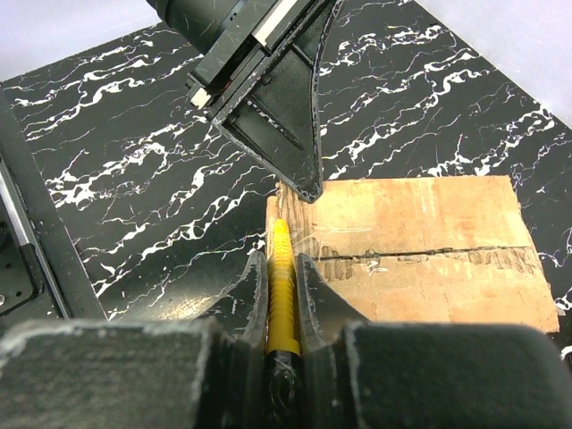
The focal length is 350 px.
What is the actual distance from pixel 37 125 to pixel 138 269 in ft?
0.927

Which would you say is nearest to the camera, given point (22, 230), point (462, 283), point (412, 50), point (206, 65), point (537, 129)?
point (206, 65)

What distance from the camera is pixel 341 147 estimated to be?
0.509 metres

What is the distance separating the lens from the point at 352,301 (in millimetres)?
198

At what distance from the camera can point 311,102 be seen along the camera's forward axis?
20.2 centimetres

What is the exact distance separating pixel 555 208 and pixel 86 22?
781mm

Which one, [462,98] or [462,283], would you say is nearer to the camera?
[462,283]

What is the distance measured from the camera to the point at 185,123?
0.515 meters

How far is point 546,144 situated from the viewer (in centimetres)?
52.7

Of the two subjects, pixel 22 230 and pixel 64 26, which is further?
pixel 64 26

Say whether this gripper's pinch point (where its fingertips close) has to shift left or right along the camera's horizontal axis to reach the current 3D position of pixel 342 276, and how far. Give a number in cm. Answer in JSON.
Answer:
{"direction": "right", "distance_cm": 3.3}

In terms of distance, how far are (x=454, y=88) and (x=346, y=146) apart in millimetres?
222

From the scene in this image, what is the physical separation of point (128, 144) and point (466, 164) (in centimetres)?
48.8

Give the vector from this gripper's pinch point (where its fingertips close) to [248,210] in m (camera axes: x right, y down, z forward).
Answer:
(-0.053, -0.030, 0.311)

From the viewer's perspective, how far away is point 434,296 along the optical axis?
7.93 inches

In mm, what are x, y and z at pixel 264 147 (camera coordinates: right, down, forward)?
(-15, -44, 214)

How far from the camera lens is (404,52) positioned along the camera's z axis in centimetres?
59.9

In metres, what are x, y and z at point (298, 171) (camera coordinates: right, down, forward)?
(0.005, -0.030, 0.221)

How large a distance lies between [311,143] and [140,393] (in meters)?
0.195

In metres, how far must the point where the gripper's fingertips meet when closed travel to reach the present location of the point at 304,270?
0.031

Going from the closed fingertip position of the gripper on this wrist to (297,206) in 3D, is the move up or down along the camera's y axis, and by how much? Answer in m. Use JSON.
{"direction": "up", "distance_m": 0.027}

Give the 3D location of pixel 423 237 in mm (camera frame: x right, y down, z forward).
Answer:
(84, 12, 219)

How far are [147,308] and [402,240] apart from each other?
31.2 centimetres

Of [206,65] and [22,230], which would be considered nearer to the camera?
[206,65]

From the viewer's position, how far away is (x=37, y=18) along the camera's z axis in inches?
21.16

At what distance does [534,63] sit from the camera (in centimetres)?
54.8

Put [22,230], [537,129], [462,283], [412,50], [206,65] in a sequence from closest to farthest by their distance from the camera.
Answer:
[206,65], [462,283], [22,230], [537,129], [412,50]
